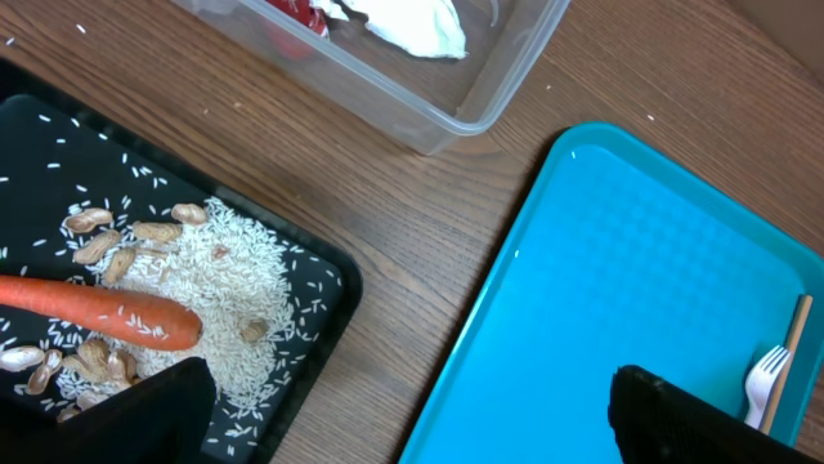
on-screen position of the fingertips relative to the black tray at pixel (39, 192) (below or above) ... below
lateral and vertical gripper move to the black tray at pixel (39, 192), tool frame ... 0.241m left; 0.021m down
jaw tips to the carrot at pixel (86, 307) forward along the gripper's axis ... 0.134m
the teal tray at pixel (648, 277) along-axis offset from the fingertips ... 0.229m
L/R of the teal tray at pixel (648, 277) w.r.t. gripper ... right
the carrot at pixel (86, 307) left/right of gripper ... left
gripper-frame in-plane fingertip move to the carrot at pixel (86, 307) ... 0.198m left; 0.078m down
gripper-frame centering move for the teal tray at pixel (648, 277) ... 0.198m right; 0.116m down
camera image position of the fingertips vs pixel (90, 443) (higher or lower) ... higher
